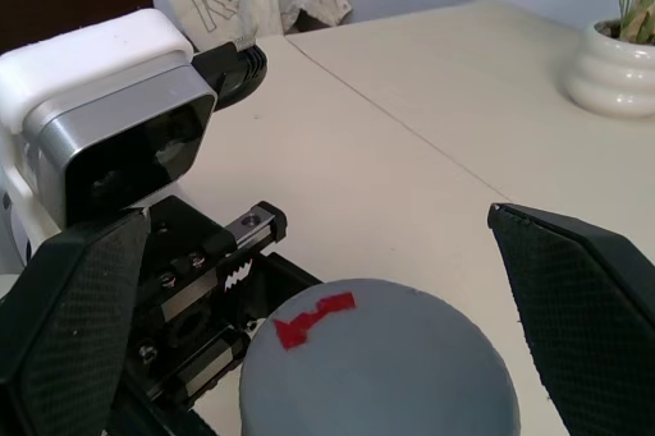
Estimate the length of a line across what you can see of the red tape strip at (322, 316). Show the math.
True size ~ 1.5 cm
Opposite edges: (278, 337), (355, 301)
Size in pixels = sqrt((355 - 278)**2 + (337 - 301)**2) = 85 px
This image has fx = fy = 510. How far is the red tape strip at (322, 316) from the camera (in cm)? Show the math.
Distance from the camera = focal length * true size / size in pixels = 510 * 1.5 / 85 = 9.0 cm
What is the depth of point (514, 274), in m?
0.09
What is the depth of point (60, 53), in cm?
10.0
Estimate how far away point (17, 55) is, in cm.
9.6
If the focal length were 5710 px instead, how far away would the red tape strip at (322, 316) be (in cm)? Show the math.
Distance from the camera = focal length * true size / size in pixels = 5710 * 1.5 / 85 = 100.8 cm
